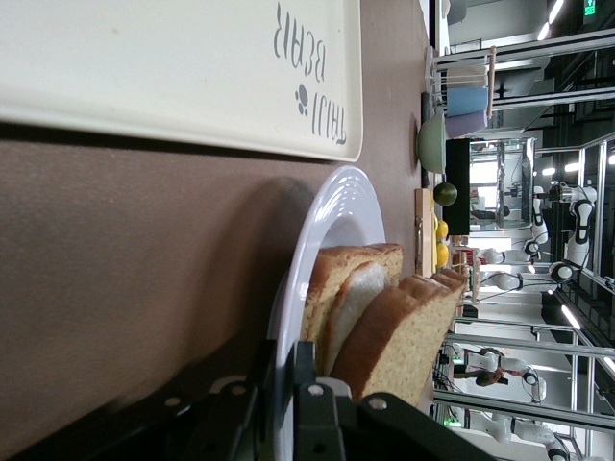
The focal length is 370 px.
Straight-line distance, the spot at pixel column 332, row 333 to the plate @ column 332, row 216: 6.4 centimeters.
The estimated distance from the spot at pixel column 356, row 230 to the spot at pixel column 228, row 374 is 14.0 centimeters.
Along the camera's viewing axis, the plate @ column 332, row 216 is 21.1 centimeters out.
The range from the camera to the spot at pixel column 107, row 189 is 10.7 centimeters.
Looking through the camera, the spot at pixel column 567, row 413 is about 121.6 centimeters away.
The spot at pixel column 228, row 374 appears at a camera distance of 16.3 centimeters.
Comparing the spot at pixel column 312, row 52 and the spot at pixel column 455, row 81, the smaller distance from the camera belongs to the spot at pixel column 312, row 52.
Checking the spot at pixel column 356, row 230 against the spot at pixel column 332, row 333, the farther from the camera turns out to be the spot at pixel column 356, row 230.
